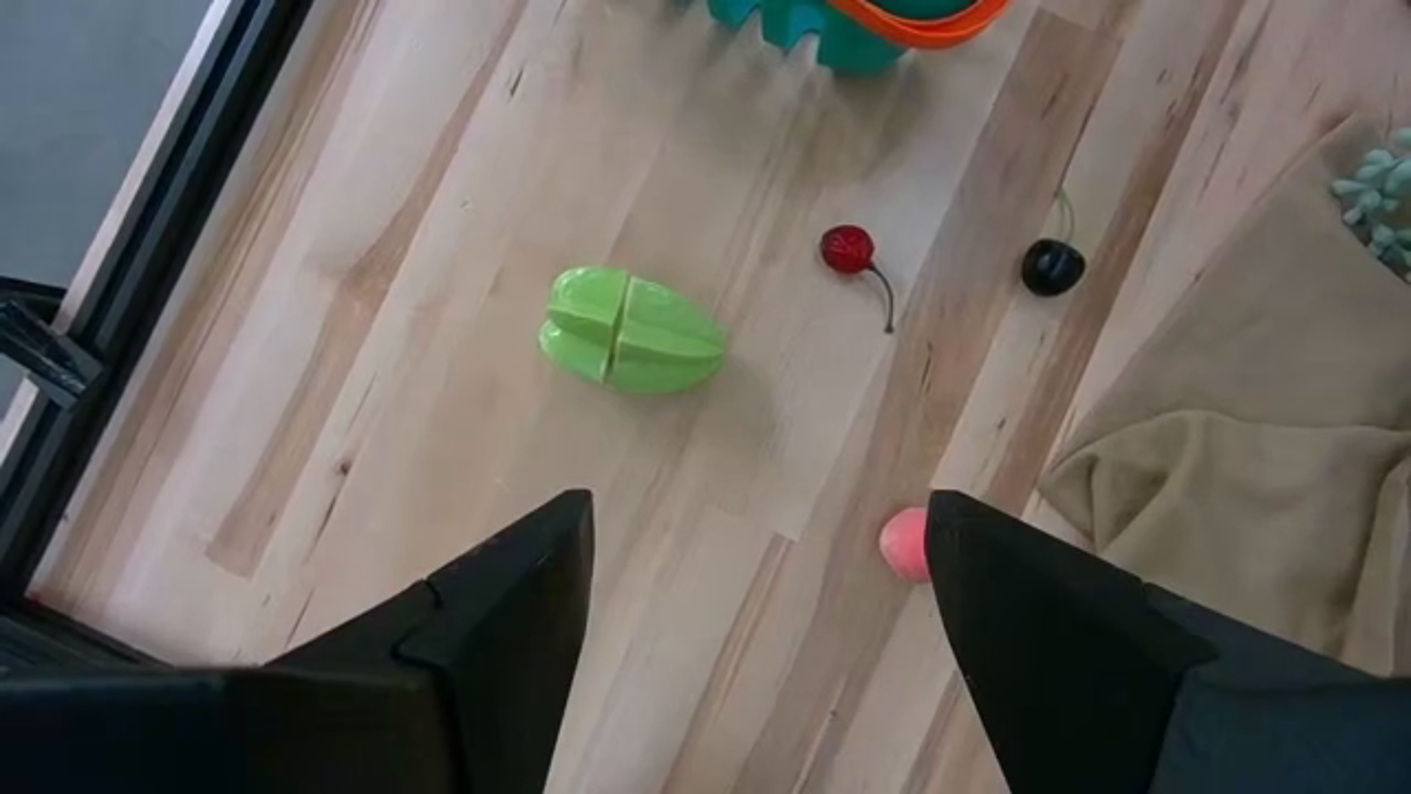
* **max dimension of the light green ridged fruit (cm):** 8
* **the light green ridged fruit aperture needed (cm):** 5
